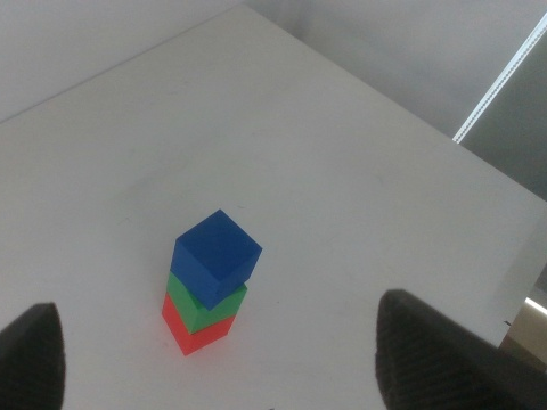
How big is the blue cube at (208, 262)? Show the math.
Physical span ≈ 6.6 cm
Endpoints: (185, 285), (241, 230)
Apparent span = √((241 − 185)² + (285 − 230)²) = 78 px
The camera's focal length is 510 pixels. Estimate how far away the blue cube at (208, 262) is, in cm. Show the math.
Depth = focal length × physical span / apparent span = 510 × 6.6 / 78 = 43.2 cm
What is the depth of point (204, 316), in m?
0.435
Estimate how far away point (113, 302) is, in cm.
52.4
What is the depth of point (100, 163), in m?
0.642
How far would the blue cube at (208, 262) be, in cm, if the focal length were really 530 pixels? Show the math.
Depth = focal length × physical span / apparent span = 530 × 6.6 / 78 = 44.8 cm
